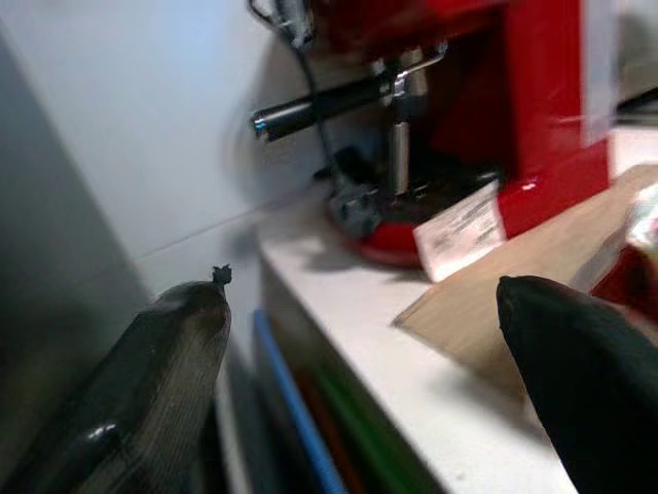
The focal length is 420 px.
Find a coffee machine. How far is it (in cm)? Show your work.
Location: (519, 129)
Opposite edges: (255, 132), (607, 132)
Apparent span = 607 − 255 = 352 px
Real span ≈ 31.3 cm
Distance from the camera = focal length × real span / apparent span = 420 × 31.3 / 352 = 37.3 cm
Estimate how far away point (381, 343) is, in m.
0.295
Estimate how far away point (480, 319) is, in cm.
28.6
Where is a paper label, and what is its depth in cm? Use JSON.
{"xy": [465, 232], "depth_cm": 32.8}
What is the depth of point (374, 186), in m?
0.359
